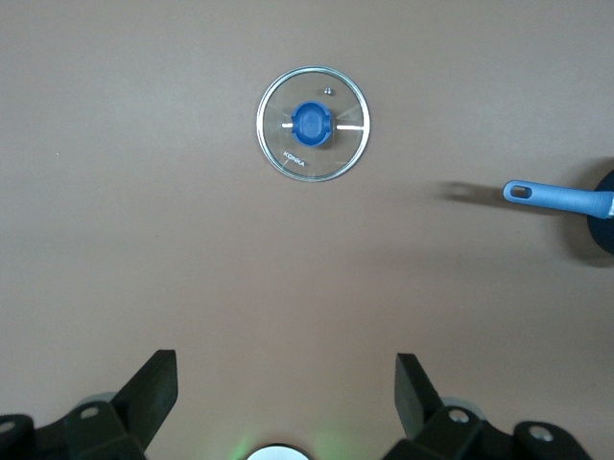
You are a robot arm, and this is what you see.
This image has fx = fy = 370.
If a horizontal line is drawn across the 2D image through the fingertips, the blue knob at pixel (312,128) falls above it.
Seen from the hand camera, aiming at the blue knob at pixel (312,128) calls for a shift up.
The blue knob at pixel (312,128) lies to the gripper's right.
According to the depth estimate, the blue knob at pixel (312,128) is 52.1 centimeters from the camera.
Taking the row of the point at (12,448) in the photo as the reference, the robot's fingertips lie above it.
